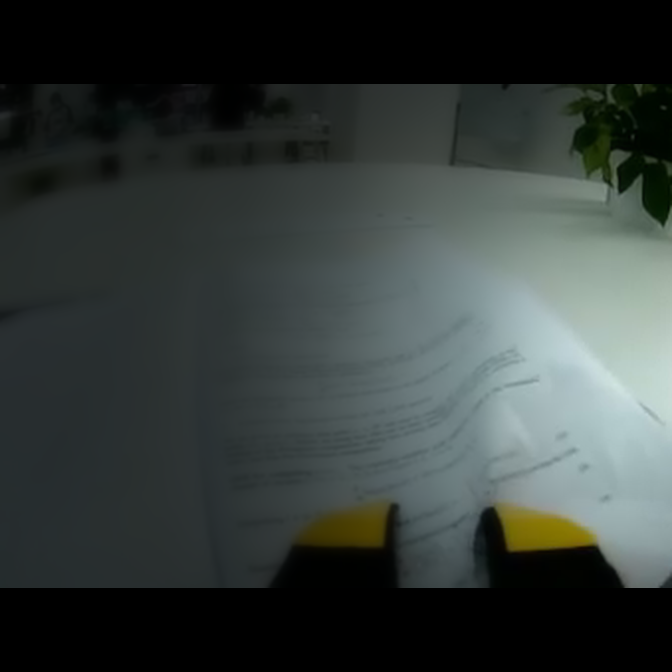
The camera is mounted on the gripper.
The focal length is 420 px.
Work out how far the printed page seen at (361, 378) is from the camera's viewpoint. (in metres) 0.184 meters
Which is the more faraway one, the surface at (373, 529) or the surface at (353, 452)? the surface at (353, 452)
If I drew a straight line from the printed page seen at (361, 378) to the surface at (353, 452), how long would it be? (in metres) 0.045 meters
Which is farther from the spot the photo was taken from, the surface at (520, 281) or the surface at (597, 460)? the surface at (520, 281)
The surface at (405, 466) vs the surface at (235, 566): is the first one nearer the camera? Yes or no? no
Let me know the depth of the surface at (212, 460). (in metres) 0.143 meters
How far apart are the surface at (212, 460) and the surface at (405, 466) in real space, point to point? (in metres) 0.069 meters
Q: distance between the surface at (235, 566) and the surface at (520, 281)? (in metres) 0.296 meters
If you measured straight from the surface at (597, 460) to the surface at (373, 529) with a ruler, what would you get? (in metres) 0.092 meters
